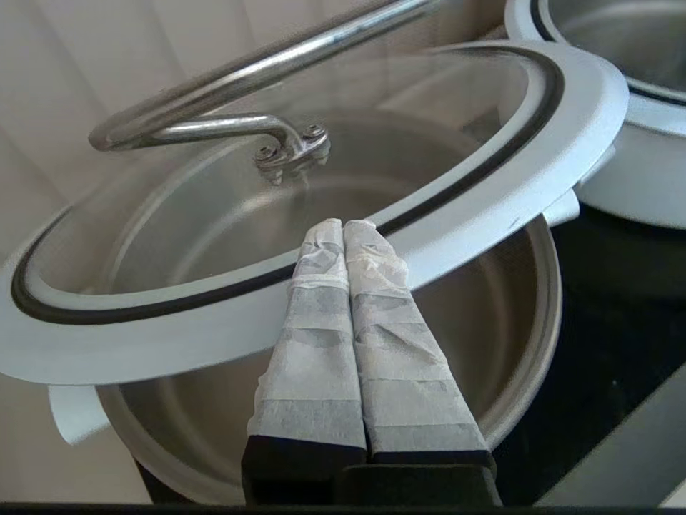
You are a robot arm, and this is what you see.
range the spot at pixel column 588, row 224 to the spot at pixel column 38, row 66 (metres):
0.484
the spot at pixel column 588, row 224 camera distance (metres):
0.444
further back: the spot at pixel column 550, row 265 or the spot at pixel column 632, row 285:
spot at pixel column 632, row 285
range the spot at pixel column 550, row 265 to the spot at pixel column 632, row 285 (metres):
0.157
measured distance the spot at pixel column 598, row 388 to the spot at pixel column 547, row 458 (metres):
0.069
